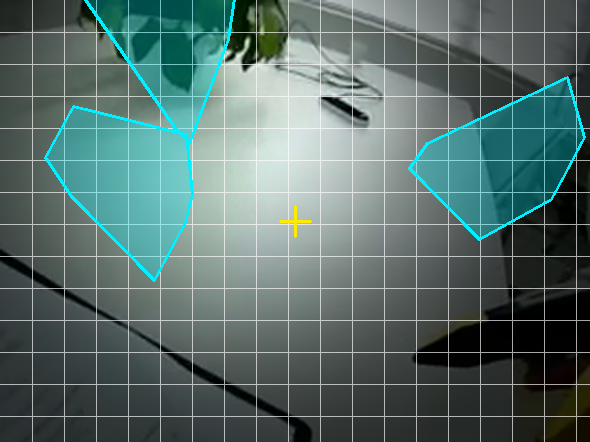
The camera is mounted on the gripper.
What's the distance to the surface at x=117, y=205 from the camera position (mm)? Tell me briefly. Approximately 405 mm.
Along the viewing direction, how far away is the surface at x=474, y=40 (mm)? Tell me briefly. Roughly 2038 mm from the viewpoint.
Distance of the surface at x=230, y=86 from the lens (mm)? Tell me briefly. About 871 mm from the camera.
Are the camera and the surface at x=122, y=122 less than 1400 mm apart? Yes.
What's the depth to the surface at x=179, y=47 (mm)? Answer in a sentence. I'd estimate 648 mm.
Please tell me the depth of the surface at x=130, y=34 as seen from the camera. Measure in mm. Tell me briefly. 656 mm.
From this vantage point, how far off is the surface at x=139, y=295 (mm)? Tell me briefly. 313 mm.
